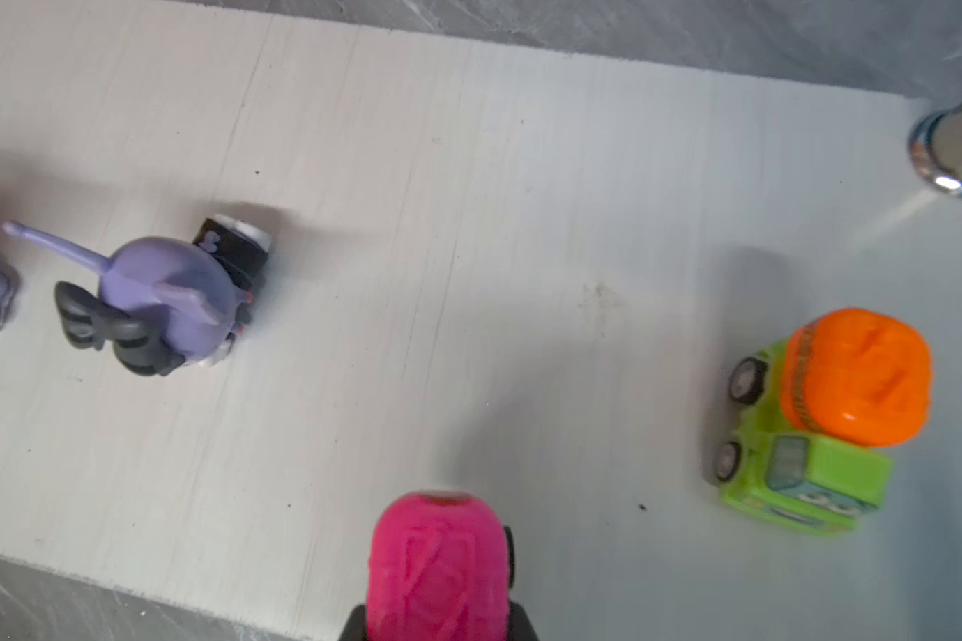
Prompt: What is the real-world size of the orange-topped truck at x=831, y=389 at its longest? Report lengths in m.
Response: 0.054 metres

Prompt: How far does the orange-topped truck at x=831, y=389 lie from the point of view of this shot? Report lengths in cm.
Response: 10.9 centimetres

